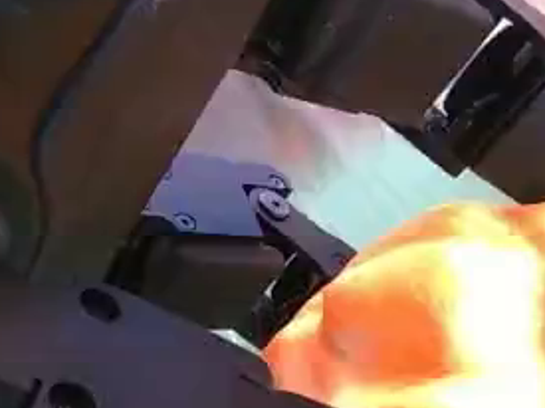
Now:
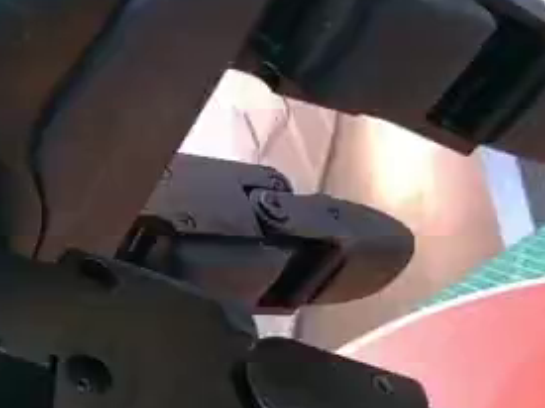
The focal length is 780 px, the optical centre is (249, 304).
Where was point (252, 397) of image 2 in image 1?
on the gripper
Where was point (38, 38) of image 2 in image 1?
on the gripper
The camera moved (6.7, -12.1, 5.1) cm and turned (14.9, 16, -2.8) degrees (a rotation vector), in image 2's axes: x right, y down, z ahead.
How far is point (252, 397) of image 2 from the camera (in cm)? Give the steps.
In image 1: it moves with the camera, so can't triangulate
Depth ≈ 7.4 cm
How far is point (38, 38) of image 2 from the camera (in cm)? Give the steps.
In image 1: it moves with the camera, so can't triangulate
Depth ≈ 6.0 cm
